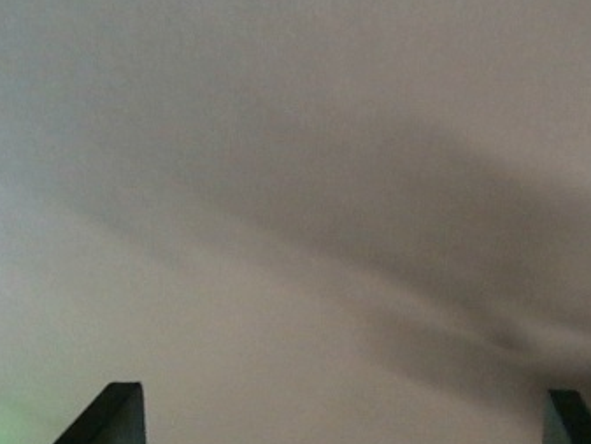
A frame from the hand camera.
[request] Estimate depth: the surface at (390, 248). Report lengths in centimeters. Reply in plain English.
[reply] The surface at (390, 248) has a depth from the camera of 18.0 cm.
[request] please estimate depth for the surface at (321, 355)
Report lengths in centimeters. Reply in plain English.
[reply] From the viewpoint of this photo, the surface at (321, 355) is 21.4 cm away.
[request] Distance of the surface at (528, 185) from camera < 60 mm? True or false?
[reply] False
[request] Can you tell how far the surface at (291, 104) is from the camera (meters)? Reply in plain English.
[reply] Along the camera's viewing axis, the surface at (291, 104) is 0.171 m out.
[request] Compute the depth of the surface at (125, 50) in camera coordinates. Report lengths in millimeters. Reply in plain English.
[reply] The estimated depth of the surface at (125, 50) from the camera is 187 mm.
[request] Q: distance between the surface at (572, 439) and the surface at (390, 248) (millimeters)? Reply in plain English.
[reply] The actual distance between the surface at (572, 439) and the surface at (390, 248) is close to 71 mm.
